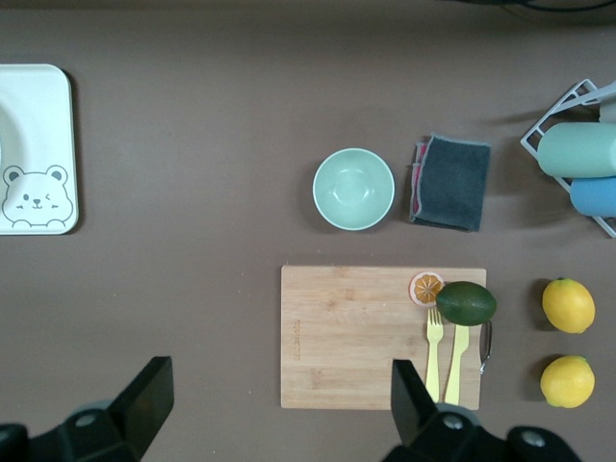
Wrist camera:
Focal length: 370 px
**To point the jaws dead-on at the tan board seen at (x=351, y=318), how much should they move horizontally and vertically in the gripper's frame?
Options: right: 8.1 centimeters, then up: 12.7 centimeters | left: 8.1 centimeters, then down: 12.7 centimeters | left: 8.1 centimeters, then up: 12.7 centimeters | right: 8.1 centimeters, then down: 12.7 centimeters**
right: 8.1 centimeters, then down: 12.7 centimeters

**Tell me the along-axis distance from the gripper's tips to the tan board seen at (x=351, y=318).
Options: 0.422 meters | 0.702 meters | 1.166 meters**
0.422 meters

